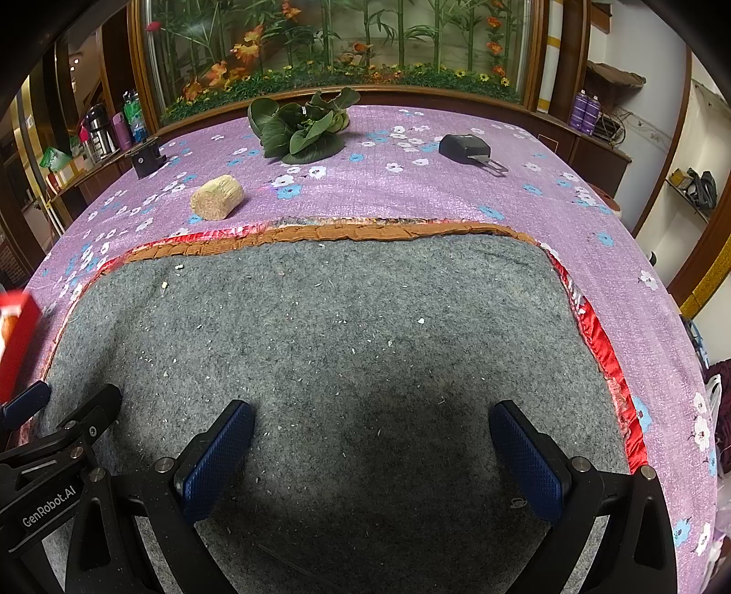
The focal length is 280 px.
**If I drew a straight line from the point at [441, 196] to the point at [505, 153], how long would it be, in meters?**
0.208

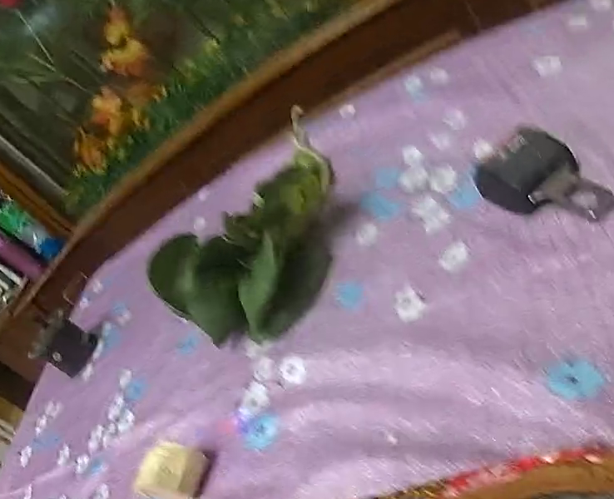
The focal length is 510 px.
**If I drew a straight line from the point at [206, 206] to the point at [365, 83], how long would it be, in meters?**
0.708

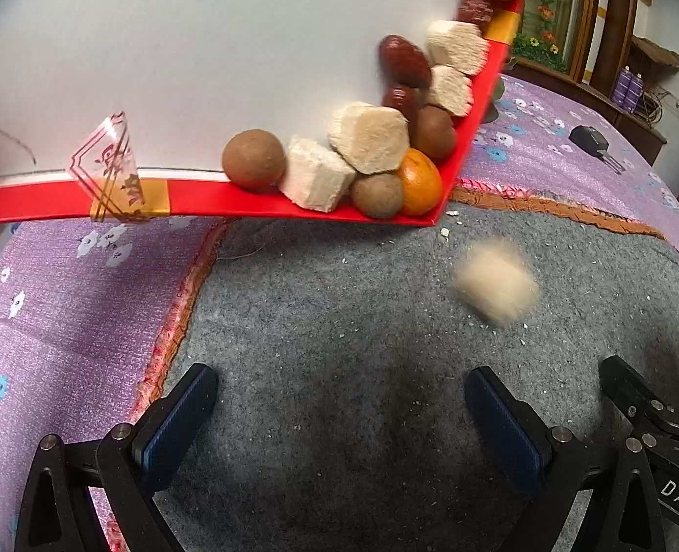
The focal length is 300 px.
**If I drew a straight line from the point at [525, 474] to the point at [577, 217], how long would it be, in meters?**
0.191

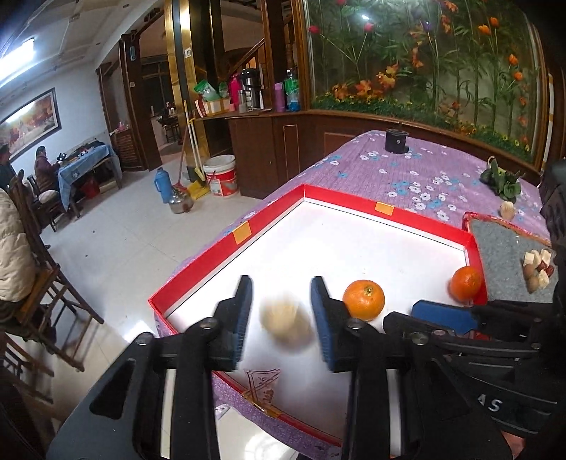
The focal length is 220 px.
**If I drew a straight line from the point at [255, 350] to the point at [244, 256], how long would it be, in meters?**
0.110

